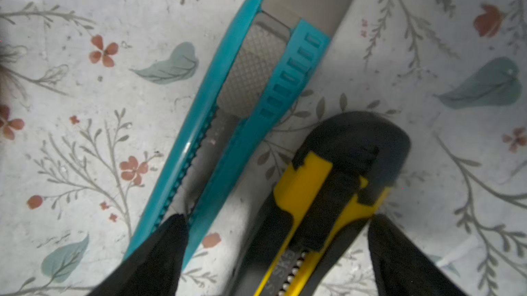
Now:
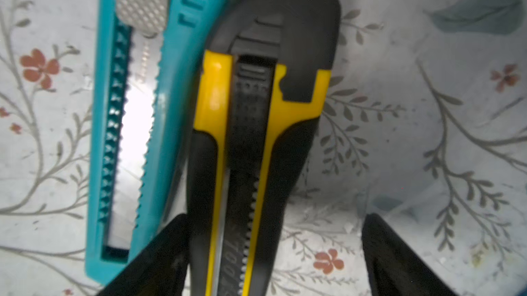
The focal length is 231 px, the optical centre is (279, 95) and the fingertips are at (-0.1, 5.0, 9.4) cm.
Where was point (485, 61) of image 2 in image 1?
[495, 127]
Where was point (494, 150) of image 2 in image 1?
[520, 202]
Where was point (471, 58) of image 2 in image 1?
[481, 126]
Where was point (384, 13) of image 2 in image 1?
[399, 101]
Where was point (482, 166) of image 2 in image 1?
[512, 218]
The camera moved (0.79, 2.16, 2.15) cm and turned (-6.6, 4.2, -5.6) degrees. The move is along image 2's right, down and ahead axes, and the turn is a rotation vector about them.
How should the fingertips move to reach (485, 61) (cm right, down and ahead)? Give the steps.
In image 1: (495, 127)
Lens distortion: small
With the camera's turn undone = (495, 127) rotated by (6.6, -4.2, 5.6) degrees = (460, 118)
Shift in y = 118 - 61 = 57 px
Pixels from centre = 118 - 95 = 23 px
Depth = (focal length × move down - pixels from centre × move ahead) / shift = (231 × 2.16 - 23 × 2.15) / 57 = (498.96 - 49.45) / 57 = 449.51 / 57 = 7.9 cm
Right of the camera = (x - centre x) × depth / focal length = (485 - 279) × 7.9 / 231 = 7.0 cm
Down from the camera = (y - centre y) × depth / focal length = (61 - 95) × 7.9 / 231 = -1.2 cm
Offset = (right, down, depth) - fingertips = (7.0, -1.2, 7.9) - (-0.1, 5.0, 9.4) = (7.1, -6.2, -1.5) cm
Between the fingers? no
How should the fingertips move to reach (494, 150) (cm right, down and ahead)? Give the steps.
In image 1: (520, 202)
Lens distortion: small
With the camera's turn undone = (520, 202) rotated by (6.6, -4.2, 5.6) degrees = (468, 185)
Shift in y = 185 - 150 = 35 px
Pixels from centre = 185 - 95 = 90 px
Depth = (focal length × move down - pixels from centre × move ahead) / shift = (231 × 2.16 - 90 × 2.15) / 35 = (498.96 - 193.5) / 35 = 305.46 / 35 = 8.7 cm
Right of the camera ≈ 8.2 cm
Down from the camera ≈ 1.9 cm
Offset = (right, down, depth) - fingertips = (8.2, 1.9, 8.7) - (-0.1, 5.0, 9.4) = (8.3, -3.1, -0.7) cm
Between the fingers? no
